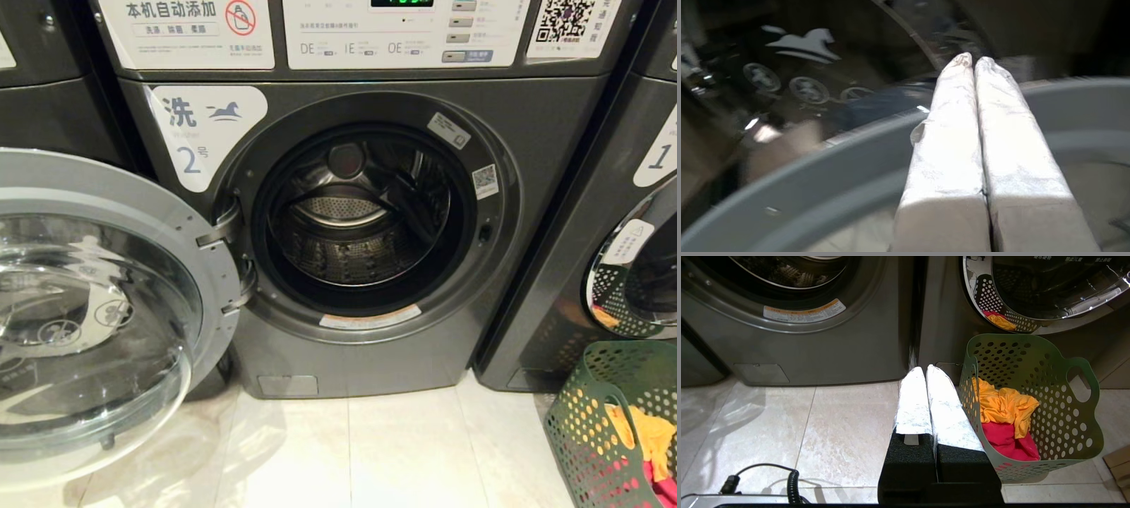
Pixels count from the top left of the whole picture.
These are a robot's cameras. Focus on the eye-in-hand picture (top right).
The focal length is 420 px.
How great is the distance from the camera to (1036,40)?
0.371 meters

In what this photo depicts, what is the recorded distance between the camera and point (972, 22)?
37.8 centimetres

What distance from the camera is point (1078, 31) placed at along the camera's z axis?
13.76 inches

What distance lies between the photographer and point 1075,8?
331mm

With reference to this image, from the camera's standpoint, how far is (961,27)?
381 mm

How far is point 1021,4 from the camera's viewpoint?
343mm

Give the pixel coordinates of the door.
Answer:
(867, 47)

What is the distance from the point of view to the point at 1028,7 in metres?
0.343
